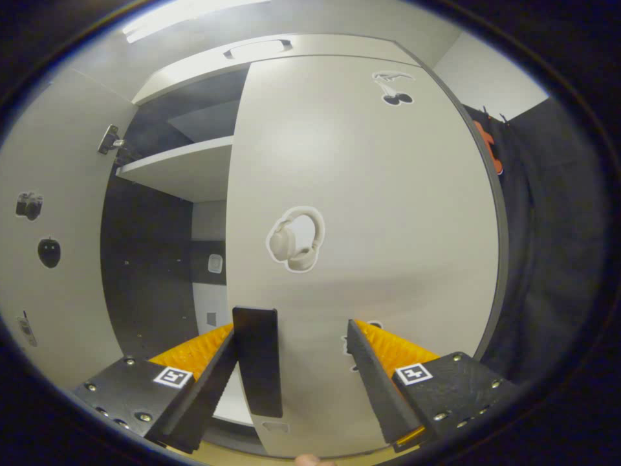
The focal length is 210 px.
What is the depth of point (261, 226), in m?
0.151
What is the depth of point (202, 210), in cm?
47.6
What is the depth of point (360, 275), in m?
0.140
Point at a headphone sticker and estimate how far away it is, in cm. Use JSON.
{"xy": [299, 257], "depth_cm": 14.6}
